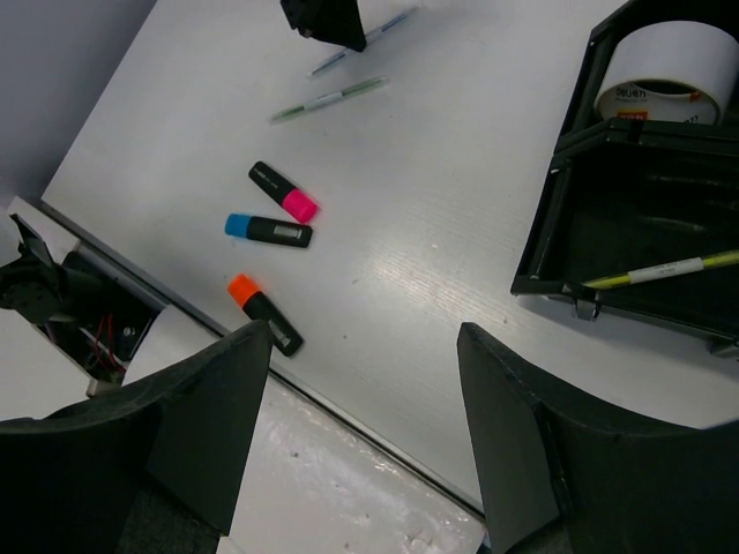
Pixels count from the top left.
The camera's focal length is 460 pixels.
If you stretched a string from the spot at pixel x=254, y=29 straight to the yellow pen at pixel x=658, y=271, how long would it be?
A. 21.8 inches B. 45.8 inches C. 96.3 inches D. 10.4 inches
A.
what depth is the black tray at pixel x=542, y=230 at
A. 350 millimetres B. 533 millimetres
A.
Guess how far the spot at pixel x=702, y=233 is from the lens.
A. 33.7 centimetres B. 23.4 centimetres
A.
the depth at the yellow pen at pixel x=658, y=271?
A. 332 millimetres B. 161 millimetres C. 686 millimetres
A.
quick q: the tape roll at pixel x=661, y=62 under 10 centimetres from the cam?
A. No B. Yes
A.
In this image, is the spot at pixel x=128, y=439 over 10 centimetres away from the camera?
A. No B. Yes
A.
